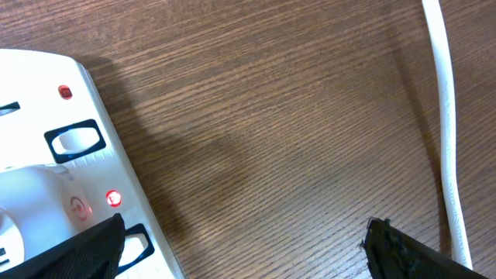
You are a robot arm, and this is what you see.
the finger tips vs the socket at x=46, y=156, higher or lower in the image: Lower.
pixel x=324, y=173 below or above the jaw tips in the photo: Above.
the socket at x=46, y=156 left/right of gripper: Left.
